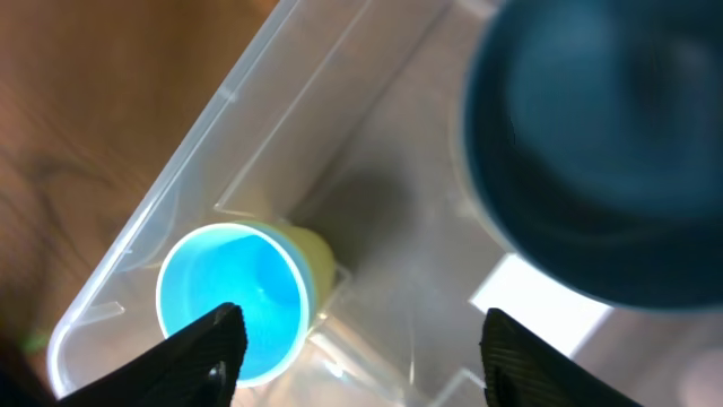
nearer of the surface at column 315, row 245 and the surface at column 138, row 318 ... the surface at column 138, row 318
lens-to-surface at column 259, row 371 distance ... 6.8 inches
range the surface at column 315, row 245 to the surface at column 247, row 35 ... 6.9 inches
